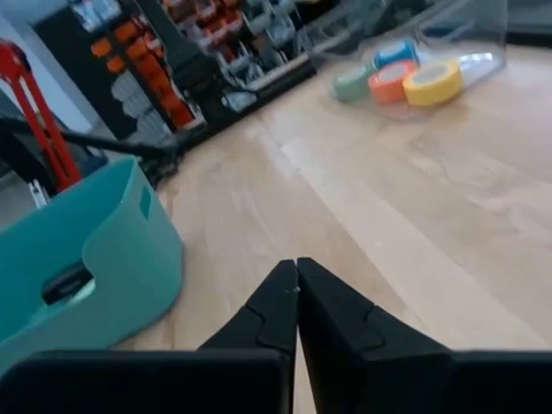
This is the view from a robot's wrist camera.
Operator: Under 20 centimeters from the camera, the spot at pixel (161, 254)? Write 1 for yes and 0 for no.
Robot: 0
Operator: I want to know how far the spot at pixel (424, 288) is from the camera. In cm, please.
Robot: 23.1 centimeters
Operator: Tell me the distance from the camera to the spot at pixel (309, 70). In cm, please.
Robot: 60.7 centimeters
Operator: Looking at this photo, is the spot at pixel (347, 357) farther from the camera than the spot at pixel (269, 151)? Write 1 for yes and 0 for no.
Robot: 0
